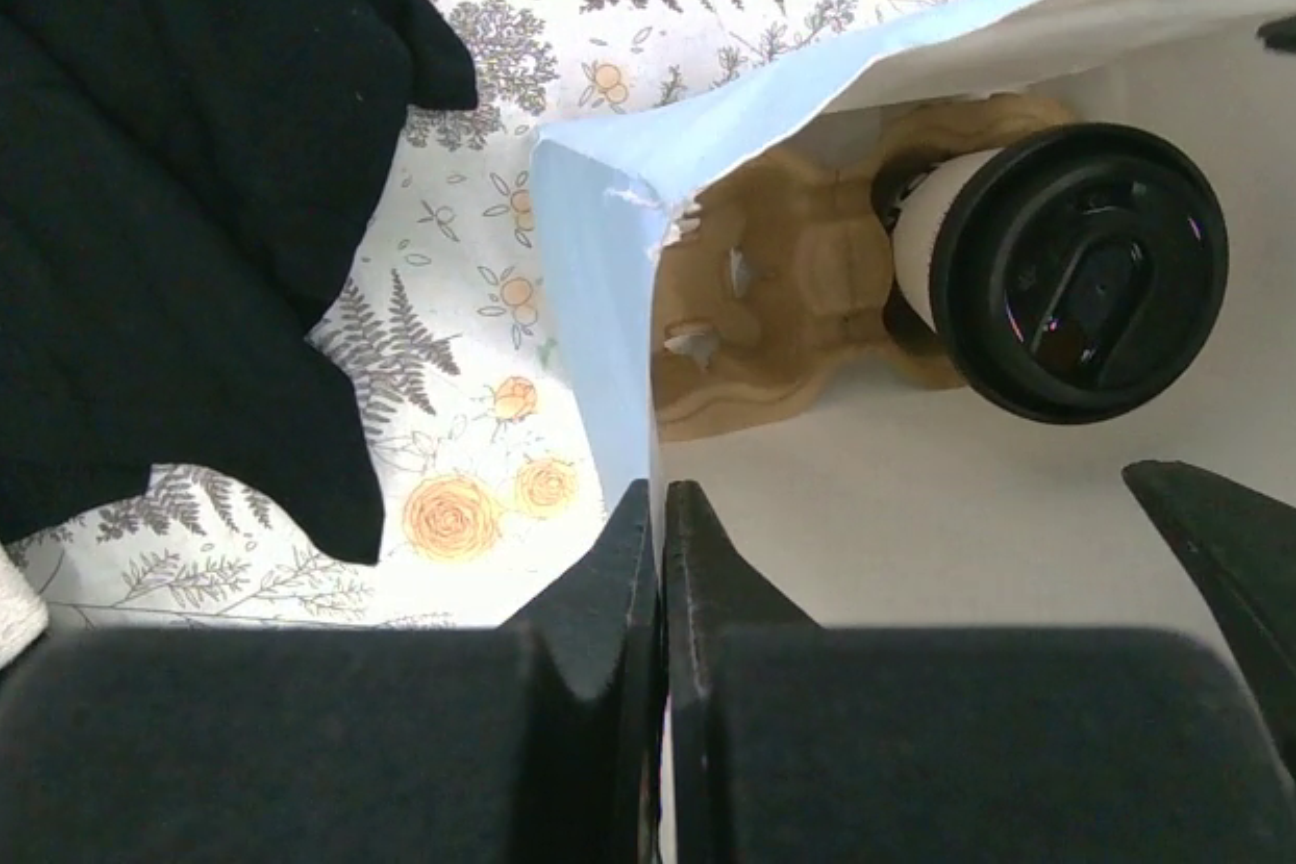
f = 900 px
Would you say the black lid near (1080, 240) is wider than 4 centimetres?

Yes

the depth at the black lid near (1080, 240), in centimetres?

24.6 centimetres

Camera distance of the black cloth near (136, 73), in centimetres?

31.0 centimetres

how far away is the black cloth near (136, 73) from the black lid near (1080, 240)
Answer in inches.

12.4 inches

